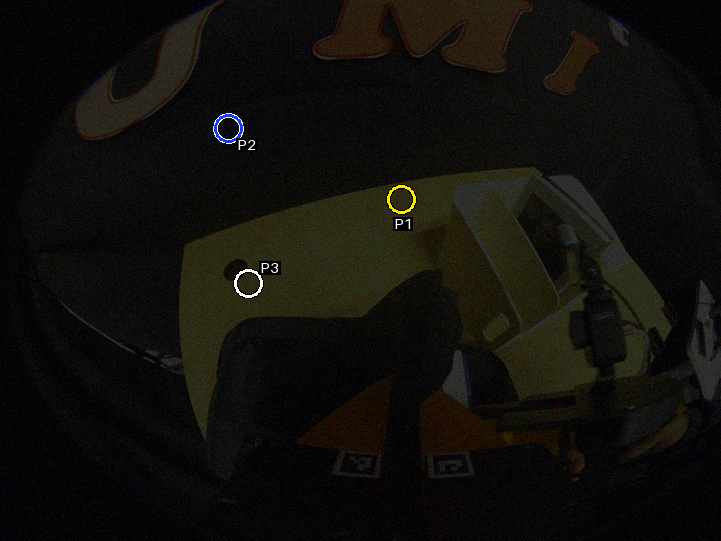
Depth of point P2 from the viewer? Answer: 34.1 centimetres
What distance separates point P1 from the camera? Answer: 59.6 centimetres
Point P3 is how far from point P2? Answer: 33.1 centimetres
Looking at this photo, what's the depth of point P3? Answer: 48.6 centimetres
